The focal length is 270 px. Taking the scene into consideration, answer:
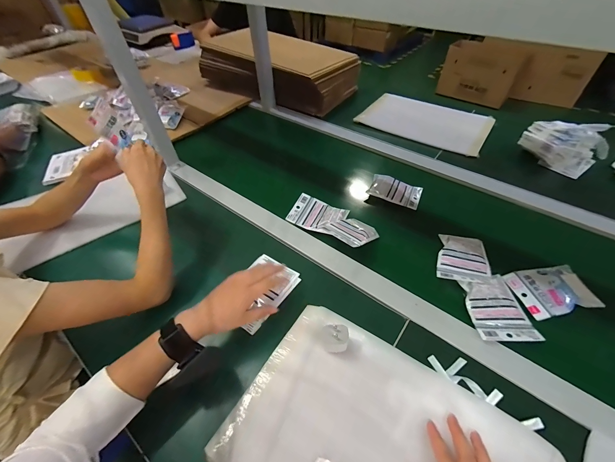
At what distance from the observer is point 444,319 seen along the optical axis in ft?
1.574

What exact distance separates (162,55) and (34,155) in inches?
38.40

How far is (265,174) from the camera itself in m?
1.270

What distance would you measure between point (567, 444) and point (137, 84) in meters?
1.047

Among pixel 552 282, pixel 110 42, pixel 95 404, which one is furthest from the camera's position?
pixel 110 42

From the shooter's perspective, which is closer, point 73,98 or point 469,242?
point 469,242

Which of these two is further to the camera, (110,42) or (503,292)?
(110,42)

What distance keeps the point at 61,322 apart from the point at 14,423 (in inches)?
8.43

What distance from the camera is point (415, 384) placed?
413 millimetres

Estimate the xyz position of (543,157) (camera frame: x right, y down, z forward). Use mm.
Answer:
(650, -202, 746)

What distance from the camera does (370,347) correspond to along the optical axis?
44.8 cm

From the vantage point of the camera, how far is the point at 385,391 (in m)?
0.410

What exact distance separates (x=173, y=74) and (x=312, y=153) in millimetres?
819

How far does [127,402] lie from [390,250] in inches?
20.69

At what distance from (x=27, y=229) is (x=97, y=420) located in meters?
0.493

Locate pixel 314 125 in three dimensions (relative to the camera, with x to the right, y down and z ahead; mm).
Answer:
(27, -391, 1009)

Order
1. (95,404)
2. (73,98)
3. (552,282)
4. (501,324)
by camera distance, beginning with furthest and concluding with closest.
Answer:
1. (73,98)
2. (552,282)
3. (501,324)
4. (95,404)

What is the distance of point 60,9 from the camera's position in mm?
1647

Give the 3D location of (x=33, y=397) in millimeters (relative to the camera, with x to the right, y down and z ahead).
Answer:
(-463, 282, 458)

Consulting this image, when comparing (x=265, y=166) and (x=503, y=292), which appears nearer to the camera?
(x=503, y=292)

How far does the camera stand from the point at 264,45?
2.928 feet

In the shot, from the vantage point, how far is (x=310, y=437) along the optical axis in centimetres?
40.9

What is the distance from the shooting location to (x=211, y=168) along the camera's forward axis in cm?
110.8
